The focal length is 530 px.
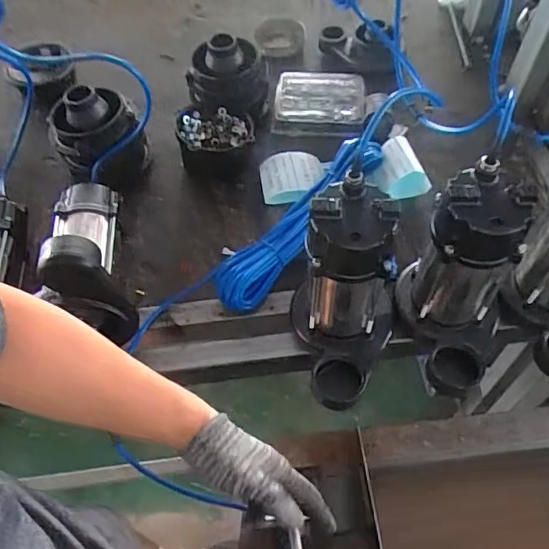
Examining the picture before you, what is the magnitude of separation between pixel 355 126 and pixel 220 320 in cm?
42.5

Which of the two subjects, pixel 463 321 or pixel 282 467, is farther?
pixel 463 321

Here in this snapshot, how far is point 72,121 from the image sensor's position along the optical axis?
2.701 feet

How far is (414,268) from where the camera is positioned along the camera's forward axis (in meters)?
0.722

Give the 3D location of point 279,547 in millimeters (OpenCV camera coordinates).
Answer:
(5, 285, 556)

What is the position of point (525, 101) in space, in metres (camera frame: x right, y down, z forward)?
(0.426, -0.293, 0.903)

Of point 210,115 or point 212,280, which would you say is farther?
point 210,115

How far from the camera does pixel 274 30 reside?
102.3cm

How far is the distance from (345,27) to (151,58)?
39.5cm

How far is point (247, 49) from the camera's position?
856 millimetres

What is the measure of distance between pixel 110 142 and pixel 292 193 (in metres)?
0.295

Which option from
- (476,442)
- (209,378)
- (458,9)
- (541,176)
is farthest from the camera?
(458,9)

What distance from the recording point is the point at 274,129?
3.033 ft

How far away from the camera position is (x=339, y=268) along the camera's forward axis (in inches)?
22.14

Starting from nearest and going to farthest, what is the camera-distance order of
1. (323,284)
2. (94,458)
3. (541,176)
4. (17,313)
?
(17,313), (323,284), (541,176), (94,458)

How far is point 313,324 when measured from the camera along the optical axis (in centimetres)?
67.0

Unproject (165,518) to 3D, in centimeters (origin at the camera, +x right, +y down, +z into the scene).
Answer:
(-26.6, 59.3, 129.6)

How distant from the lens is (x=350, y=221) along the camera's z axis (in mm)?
549

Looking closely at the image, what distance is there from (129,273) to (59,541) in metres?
0.441

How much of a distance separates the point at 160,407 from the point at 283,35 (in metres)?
0.778

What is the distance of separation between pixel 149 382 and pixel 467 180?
1.263 feet

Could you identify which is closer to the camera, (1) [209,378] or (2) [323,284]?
(2) [323,284]

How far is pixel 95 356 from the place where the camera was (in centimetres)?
48.1
